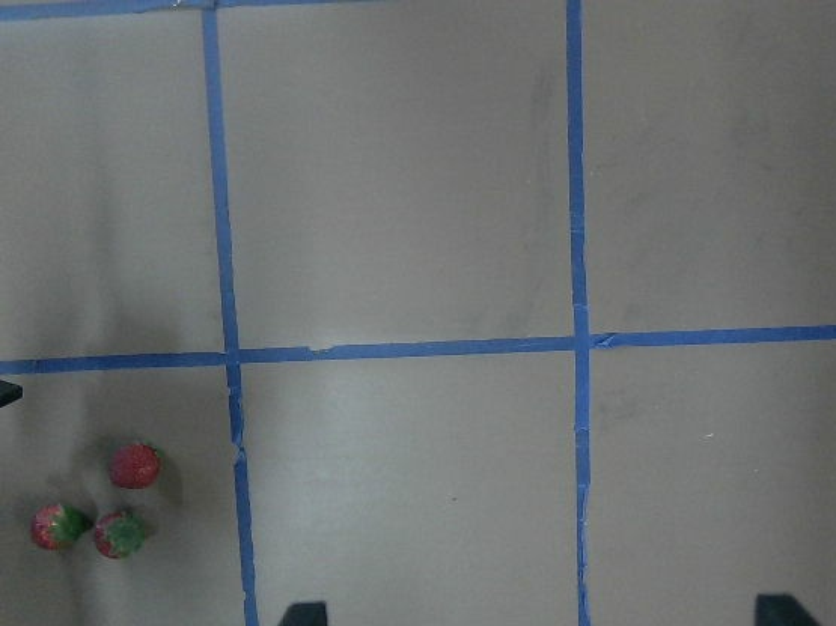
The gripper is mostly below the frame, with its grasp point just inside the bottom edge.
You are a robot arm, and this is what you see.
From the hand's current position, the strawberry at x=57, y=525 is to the left.
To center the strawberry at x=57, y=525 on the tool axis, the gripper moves 0.305 m to the left and 0.085 m down.
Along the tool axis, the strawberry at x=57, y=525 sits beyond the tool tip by 0.303 m.
